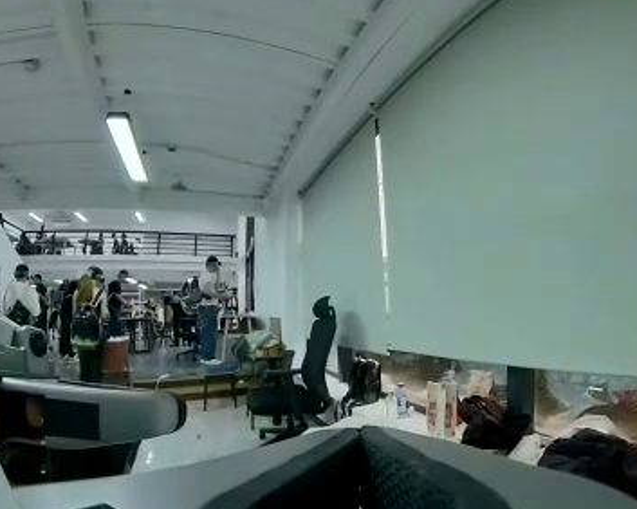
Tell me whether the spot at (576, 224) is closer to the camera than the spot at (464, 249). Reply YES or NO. YES.
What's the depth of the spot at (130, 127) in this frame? 204.2 centimeters.
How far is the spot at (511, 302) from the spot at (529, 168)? 54.3 centimeters.
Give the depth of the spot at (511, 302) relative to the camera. 90.3 centimeters.
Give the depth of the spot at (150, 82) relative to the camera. 200.5 centimeters.
